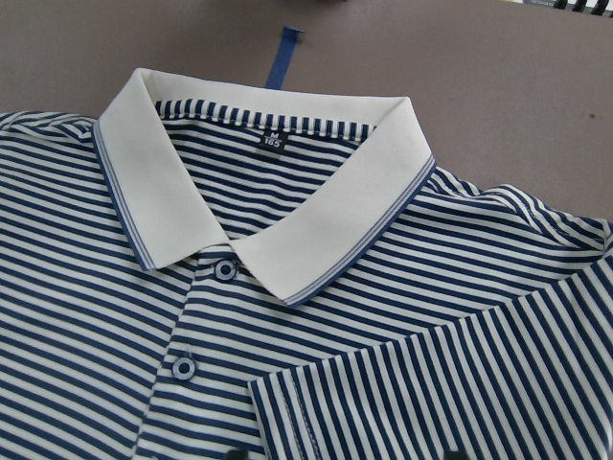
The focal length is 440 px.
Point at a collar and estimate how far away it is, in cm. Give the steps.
Position in the image: (297, 256)
Edge pixels: (104, 174), (403, 207)
Size in the image = sqrt((403 - 104)**2 + (207 - 174)**2) = 301 px
Real size ~ 16.2 cm
Depth = focal length * real size / size in the image = 440 * 16.2 / 301 = 23.7 cm
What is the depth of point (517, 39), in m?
0.277
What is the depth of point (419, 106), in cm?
26.3
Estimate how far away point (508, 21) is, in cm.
28.2
